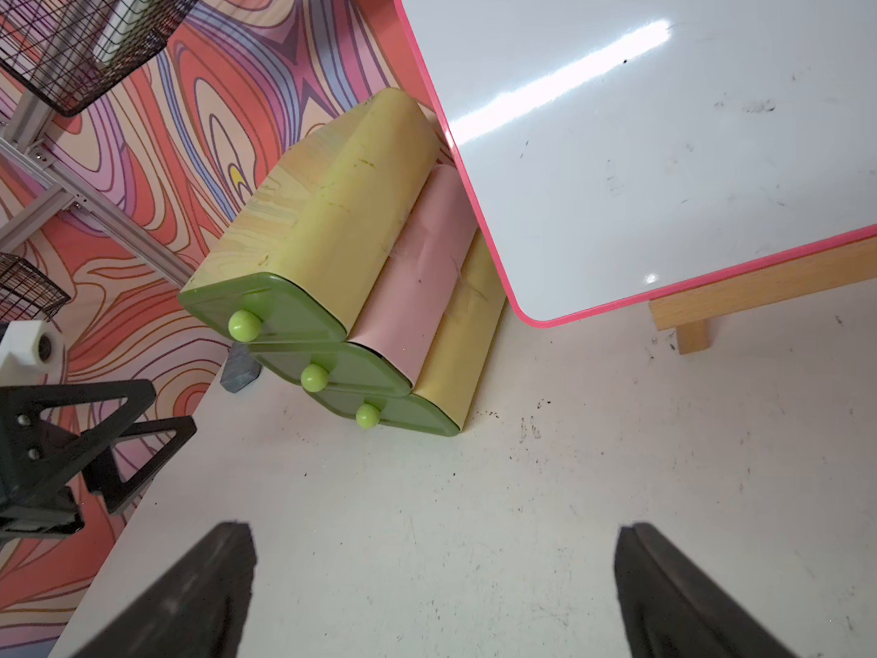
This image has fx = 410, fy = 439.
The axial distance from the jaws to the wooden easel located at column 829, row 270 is 7 inches.
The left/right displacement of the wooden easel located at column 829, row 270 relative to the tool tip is 9 inches right.
